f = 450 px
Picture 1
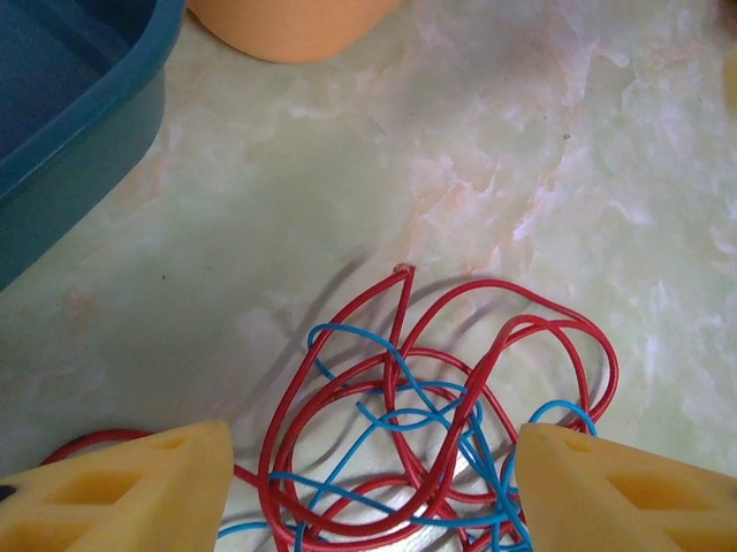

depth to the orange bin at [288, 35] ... 15.8 cm.
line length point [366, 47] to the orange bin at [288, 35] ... 5.2 cm.
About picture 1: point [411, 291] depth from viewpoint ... 18.2 cm.
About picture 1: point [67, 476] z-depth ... 6.7 cm.
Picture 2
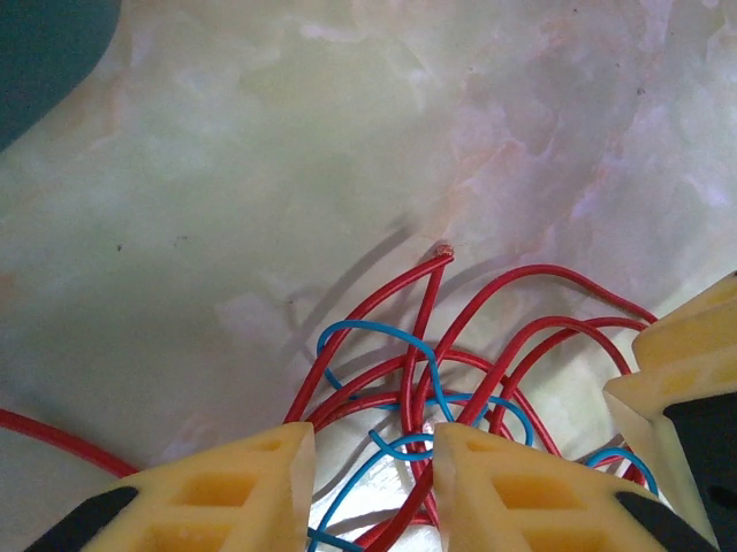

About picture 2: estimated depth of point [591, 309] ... 16.1 cm.
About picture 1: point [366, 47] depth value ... 19.9 cm.
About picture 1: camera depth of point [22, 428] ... 13.2 cm.
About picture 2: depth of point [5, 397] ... 10.0 cm.
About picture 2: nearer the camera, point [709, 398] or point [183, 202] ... Point [709, 398].
